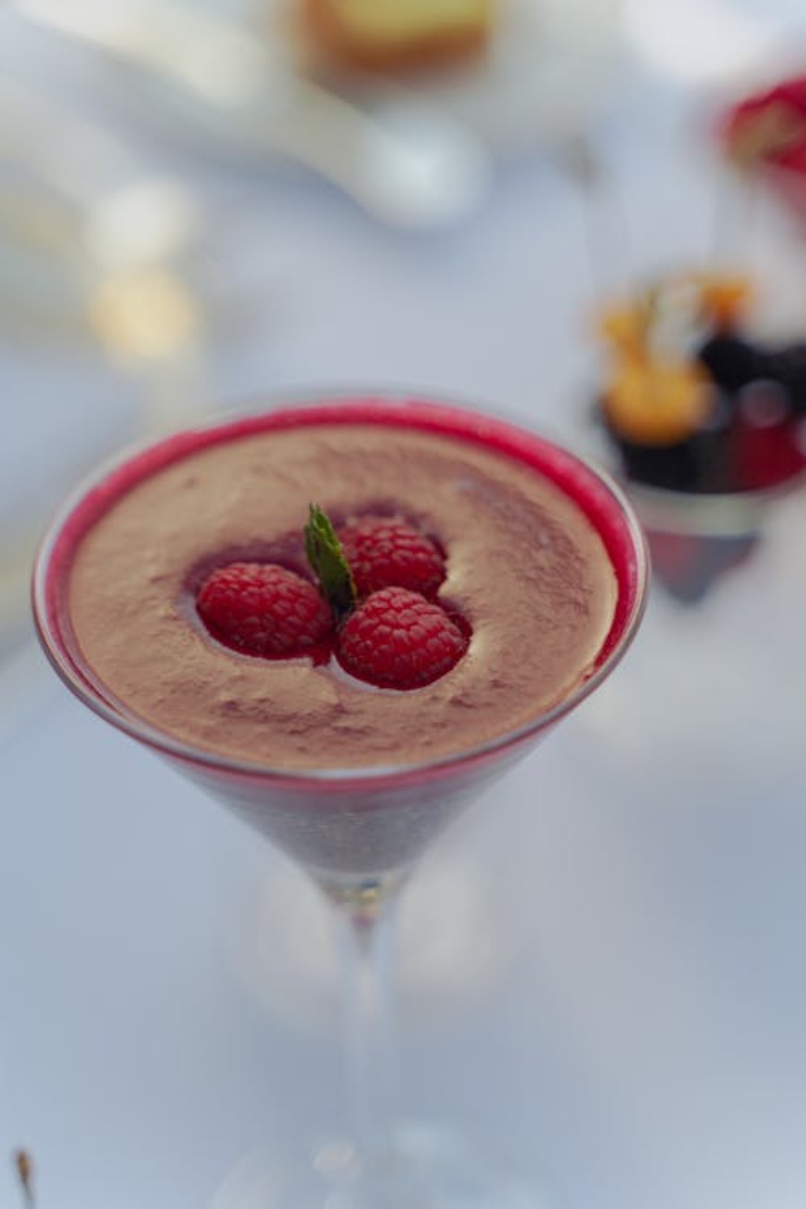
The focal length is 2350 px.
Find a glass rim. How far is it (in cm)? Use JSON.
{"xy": [331, 774], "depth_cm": 36.3}
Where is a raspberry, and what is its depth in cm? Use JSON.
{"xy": [265, 610], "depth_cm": 39.4}
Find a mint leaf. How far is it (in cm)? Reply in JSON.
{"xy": [329, 563], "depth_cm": 39.6}
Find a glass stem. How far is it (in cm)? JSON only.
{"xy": [369, 1019], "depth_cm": 45.3}
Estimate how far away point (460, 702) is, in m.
0.382
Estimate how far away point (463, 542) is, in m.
0.417
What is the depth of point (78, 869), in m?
0.494
